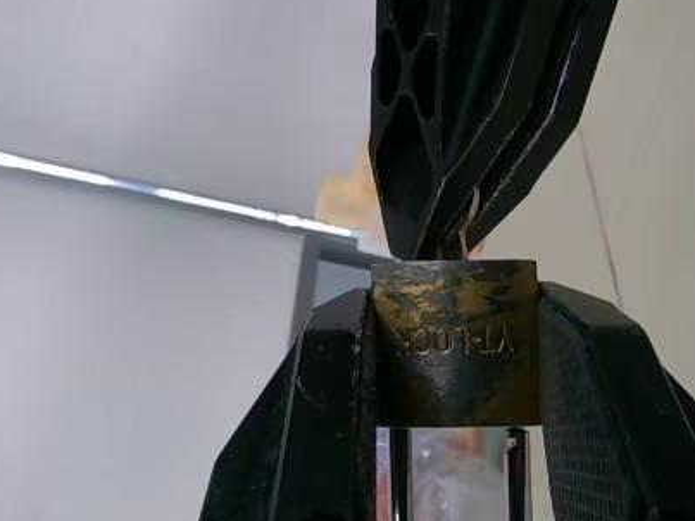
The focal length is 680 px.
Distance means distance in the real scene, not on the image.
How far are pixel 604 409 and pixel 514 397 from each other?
0.097 ft

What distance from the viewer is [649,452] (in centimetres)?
6.0

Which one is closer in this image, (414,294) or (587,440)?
(587,440)

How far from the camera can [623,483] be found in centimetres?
6.0

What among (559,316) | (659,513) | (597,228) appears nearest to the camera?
(659,513)

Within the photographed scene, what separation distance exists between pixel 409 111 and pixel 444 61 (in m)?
0.016

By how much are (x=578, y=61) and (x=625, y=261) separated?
249 mm

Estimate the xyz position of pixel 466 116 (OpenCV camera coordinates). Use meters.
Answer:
(0.017, -0.020, 0.093)

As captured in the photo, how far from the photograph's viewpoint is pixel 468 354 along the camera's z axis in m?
0.095

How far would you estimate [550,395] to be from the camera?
87 millimetres

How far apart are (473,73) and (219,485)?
60mm

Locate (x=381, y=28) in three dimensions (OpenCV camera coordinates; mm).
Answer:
(5, -37, 106)

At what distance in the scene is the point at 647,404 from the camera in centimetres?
6.5

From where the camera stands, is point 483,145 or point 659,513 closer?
point 659,513

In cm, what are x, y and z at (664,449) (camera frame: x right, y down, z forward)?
(2.9, 1.7, 6.1)

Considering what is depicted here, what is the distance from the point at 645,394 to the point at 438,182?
4.5cm

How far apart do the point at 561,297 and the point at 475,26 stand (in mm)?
37

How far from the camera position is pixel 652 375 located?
68 mm

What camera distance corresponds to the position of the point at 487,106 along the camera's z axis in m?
0.092

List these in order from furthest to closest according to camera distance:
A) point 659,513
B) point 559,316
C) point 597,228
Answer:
1. point 597,228
2. point 559,316
3. point 659,513

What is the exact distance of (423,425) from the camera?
9.6cm

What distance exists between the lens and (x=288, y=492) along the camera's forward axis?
6.1cm
